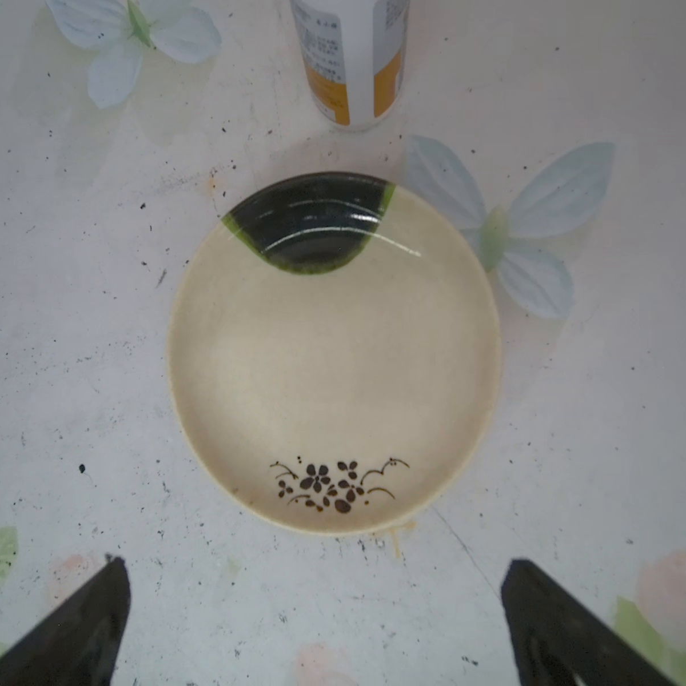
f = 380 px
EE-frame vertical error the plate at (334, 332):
0.015 metres up
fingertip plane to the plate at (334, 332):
0.114 metres
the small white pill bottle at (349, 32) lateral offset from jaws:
0.015 metres right
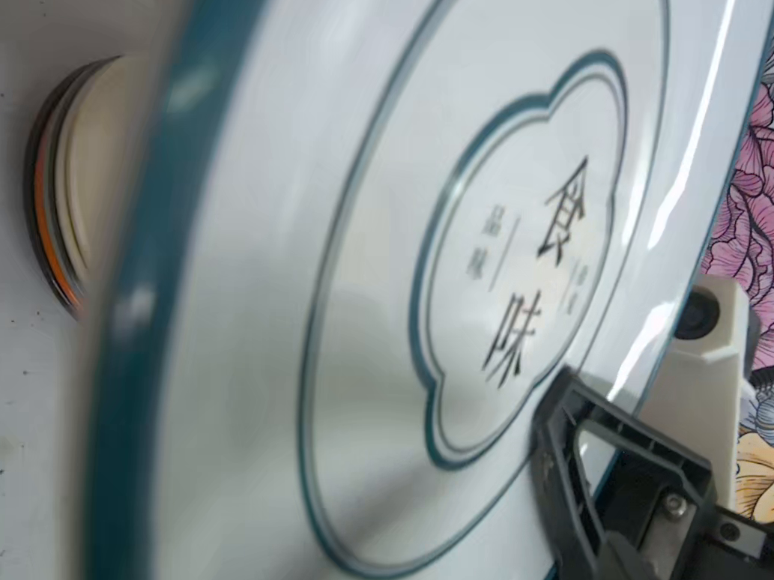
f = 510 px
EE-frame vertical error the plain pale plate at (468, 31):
0.086 metres up
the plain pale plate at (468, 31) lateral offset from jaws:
0.004 metres right
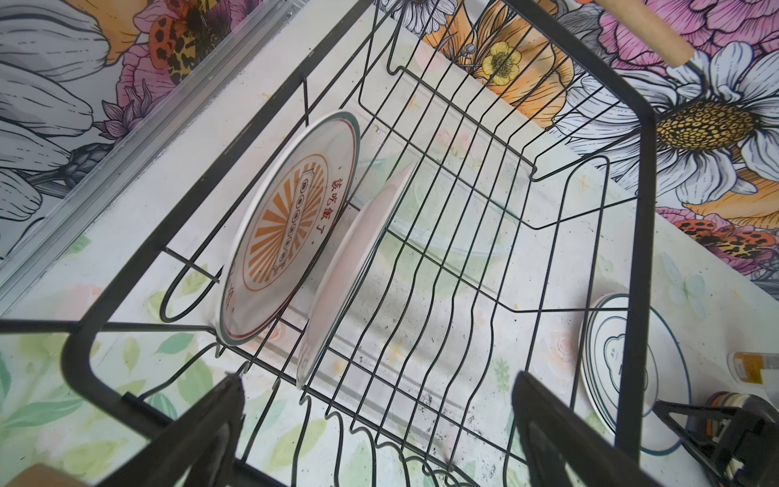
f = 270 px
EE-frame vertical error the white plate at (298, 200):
0.015 metres up
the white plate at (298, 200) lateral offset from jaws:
0.060 metres left
